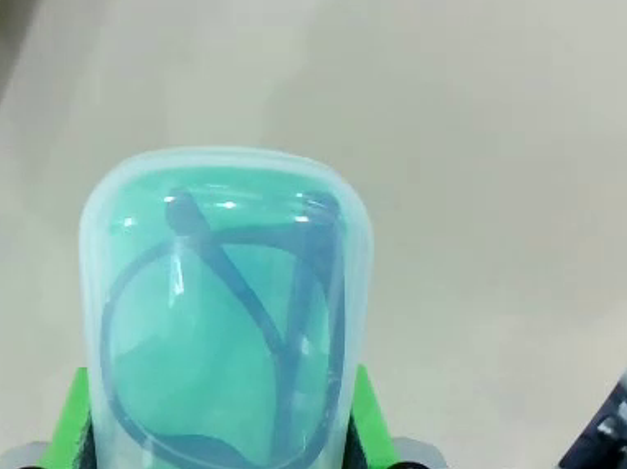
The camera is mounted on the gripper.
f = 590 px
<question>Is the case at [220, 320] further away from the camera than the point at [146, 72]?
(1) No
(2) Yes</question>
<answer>1</answer>
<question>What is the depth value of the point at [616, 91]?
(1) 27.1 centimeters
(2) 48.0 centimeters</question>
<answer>1</answer>
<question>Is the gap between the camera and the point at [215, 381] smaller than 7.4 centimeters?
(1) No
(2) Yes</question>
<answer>1</answer>
